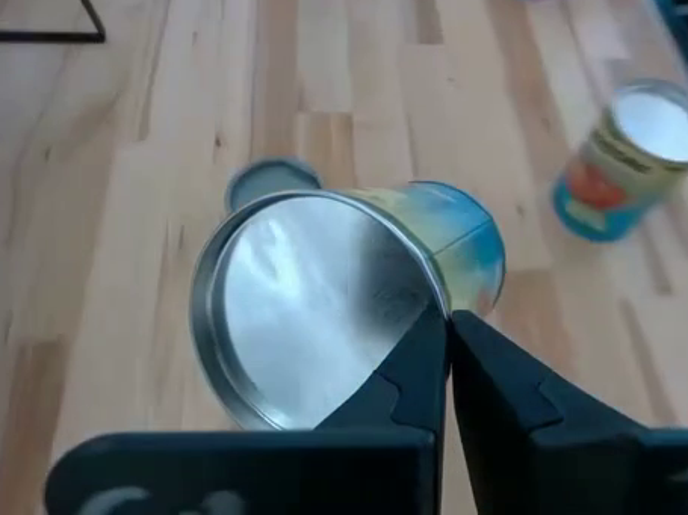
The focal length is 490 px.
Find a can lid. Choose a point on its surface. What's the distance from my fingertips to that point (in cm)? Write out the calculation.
Where the fingertips would meet: pixel (446, 333), depth ≈ 11.0 cm
Can lid: pixel (272, 174), depth ≈ 32.8 cm
Forward = object depth - fingertip depth = 32.8 - 11.0 = 21.8 cm
Right of the fingertips ≈ -9.6 cm
Down from the fingertips ≈ -6.8 cm
Distance = √(forward² + right² + down²) = √(21.8² + (-9.6)² + (-6.8)²) = 24.8 cm
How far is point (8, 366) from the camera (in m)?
0.283
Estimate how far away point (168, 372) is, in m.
0.292
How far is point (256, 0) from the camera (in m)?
0.447
